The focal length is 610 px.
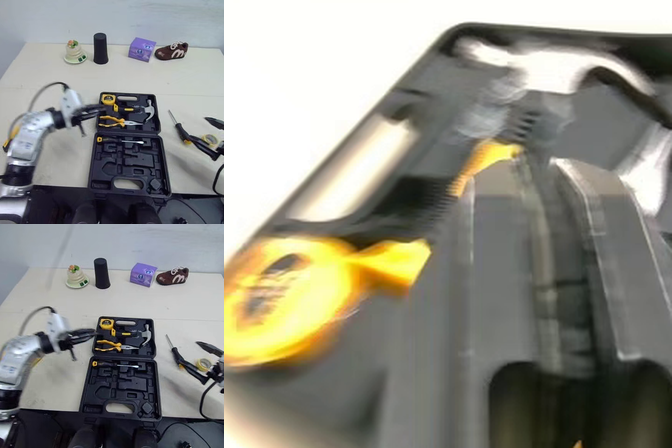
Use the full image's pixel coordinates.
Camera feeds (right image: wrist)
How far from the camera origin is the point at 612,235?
66 millimetres

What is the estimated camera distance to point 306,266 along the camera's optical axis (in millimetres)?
238

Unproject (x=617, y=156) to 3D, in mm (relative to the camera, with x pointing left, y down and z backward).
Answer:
(-68, -27, -239)

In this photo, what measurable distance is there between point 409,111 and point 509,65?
0.054 meters

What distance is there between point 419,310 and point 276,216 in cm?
21.5

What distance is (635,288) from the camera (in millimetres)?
61

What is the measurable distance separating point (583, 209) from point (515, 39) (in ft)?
0.829

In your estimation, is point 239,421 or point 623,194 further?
point 239,421

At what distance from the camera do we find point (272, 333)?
222 mm

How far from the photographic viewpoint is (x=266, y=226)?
0.262 meters

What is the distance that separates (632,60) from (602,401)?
0.246 meters

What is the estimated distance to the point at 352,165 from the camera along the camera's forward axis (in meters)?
0.278

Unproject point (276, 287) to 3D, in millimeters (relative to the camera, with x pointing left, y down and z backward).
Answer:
(64, 24, -236)

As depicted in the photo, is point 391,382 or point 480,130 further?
point 480,130

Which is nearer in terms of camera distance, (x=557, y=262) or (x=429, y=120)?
(x=557, y=262)

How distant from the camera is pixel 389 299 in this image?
225mm

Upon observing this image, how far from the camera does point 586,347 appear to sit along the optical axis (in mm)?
61
